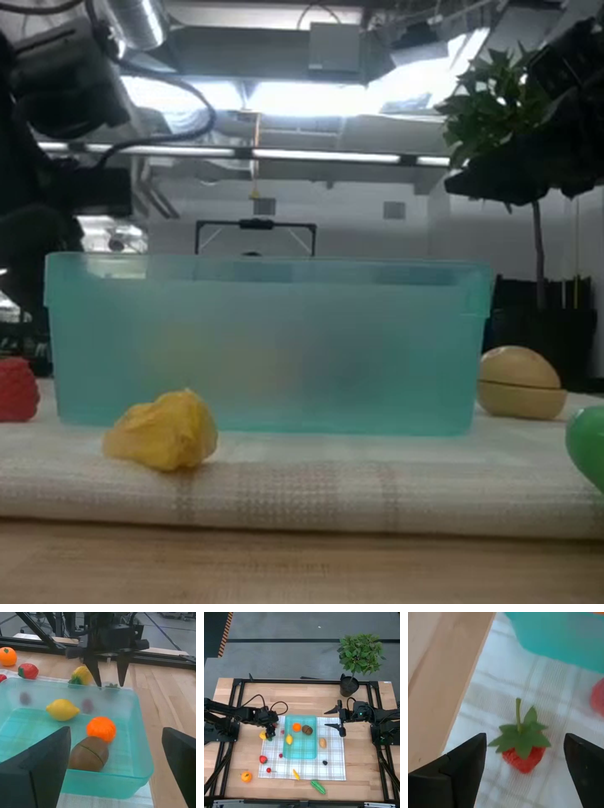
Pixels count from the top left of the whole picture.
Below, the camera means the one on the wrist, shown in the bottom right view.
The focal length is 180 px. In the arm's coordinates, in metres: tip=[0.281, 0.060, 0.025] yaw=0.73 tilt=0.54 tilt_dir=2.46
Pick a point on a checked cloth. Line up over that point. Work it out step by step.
Checked cloth: at (494, 682)
Spot straight below the gripper: (523, 743)
Offset right in the image: about -0.024 m
Offset up in the image: about 0.050 m
Image right, in the arm's axes = (cos(yaw), sin(yaw)) = (cos(0.73), sin(0.73)) = (0.745, 0.667)
Image up, in the arm's axes = (-sin(yaw), cos(yaw)) = (-0.667, 0.745)
Move = offset right * image right + offset up * image up = -0.024 * (0.745, 0.667) + 0.050 * (-0.667, 0.745) = (-0.051, 0.021) m
New position = tip + move = (0.281, 0.060) + (-0.051, 0.021) = (0.230, 0.081) m
Length of the move = sqrt((-0.051)^2 + 0.021^2) = 0.055 m
Lined up before moving (within 0.02 m)? 0.055 >= 0.02, so no
